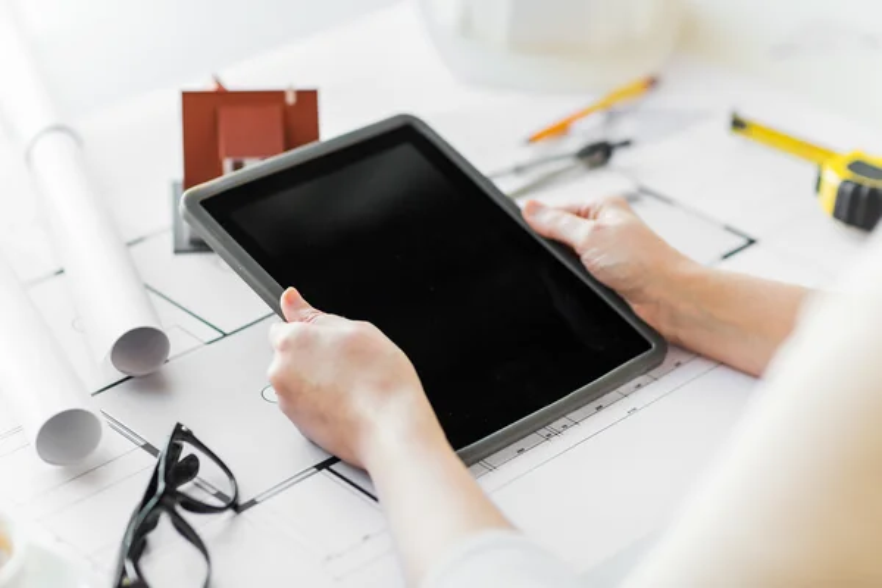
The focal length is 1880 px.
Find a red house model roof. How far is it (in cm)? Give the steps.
Position in the image: (243, 128)
Endpoints: (184, 143), (318, 108)
Size in pixels = √((318 - 184)² + (143 - 108)²) = 138 px
True size ≈ 9.2 cm
Distance = focal length · true size / size in pixels = 1880 · 9.2 / 138 = 125.3 cm
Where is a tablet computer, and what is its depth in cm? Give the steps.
Position in the image: (428, 278)
Endpoints: (238, 172), (622, 384)
Size in pixels = √((622 - 238)² + (384 - 172)²) = 439 px
True size ≈ 26.4 cm
Distance = focal length · true size / size in pixels = 1880 · 26.4 / 439 = 113.1 cm
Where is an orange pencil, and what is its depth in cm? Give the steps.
Position in the image: (597, 108)
Endpoints: (528, 141), (656, 78)
Size in pixels = √((656 - 528)² + (141 - 78)²) = 143 px
True size ≈ 10.8 cm
Distance = focal length · true size / size in pixels = 1880 · 10.8 / 143 = 142.0 cm
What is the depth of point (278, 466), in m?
1.068
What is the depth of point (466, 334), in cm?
111.6
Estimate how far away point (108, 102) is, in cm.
144.5
